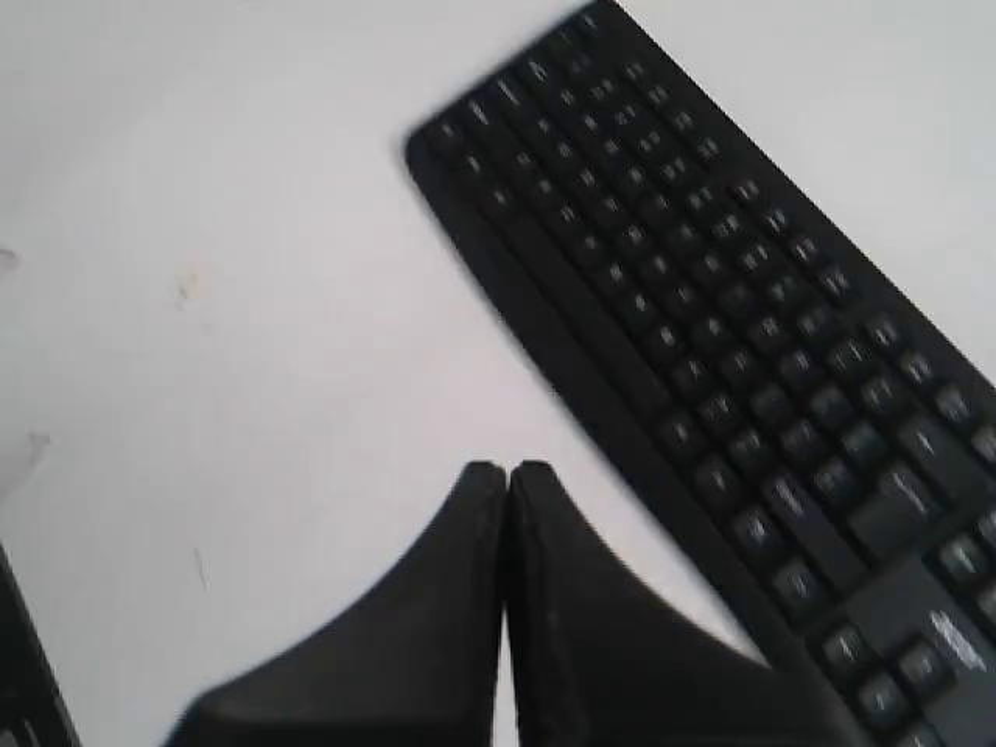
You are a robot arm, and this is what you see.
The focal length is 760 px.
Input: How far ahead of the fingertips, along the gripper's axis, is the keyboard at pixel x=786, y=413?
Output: Approximately 0.188m.
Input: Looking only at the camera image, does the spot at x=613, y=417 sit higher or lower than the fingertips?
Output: The spot at x=613, y=417 is higher in the camera image.
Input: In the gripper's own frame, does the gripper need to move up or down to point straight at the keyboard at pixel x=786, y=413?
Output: It's down in the gripper's frame.
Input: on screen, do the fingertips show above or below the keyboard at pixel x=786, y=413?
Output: The fingertips appear below the keyboard at pixel x=786, y=413 in the photo.
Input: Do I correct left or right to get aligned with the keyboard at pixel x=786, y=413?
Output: Going by the photo, right.
